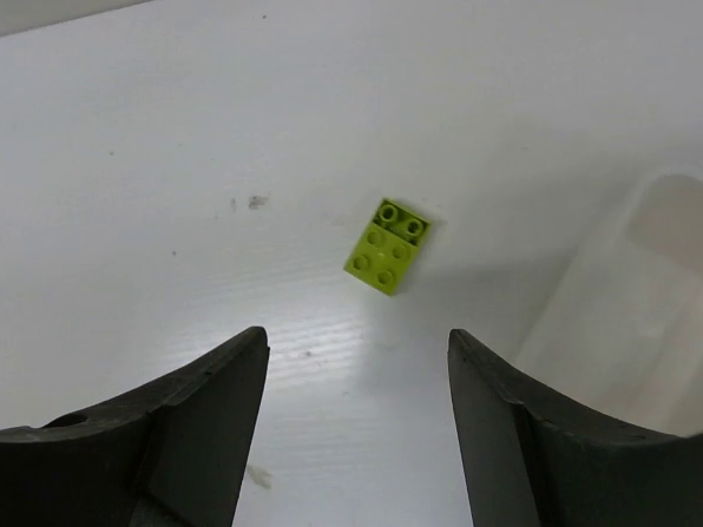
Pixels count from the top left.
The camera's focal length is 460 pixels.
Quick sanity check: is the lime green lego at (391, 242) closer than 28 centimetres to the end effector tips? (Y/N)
Y
